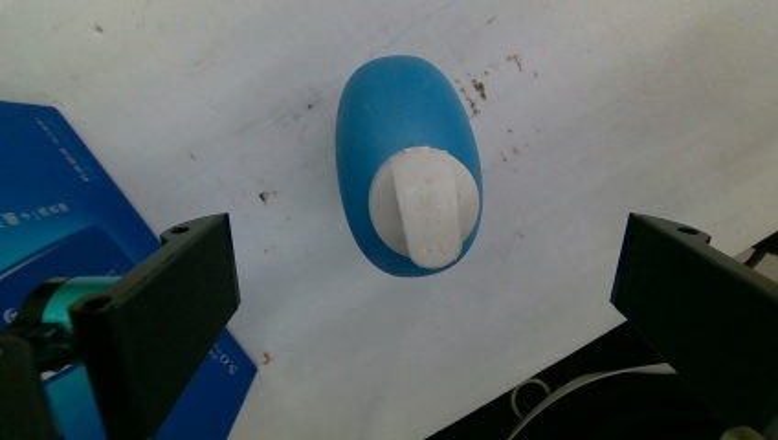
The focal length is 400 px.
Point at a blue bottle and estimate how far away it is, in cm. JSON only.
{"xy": [410, 167], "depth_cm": 11.4}
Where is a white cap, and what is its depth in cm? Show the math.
Position in the image: (424, 198)
Opposite edges: (374, 177), (473, 230)
Apparent span = √((473 − 374)² + (230 − 177)²) = 112 px
Real span ≈ 3.3 cm
Depth = focal length × real span ÷ apparent span = 400 × 3.3 ÷ 112 = 11.8 cm
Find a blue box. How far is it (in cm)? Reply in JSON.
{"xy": [74, 230], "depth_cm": 22.9}
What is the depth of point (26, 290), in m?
0.184
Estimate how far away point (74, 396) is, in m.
0.184
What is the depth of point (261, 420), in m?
0.339
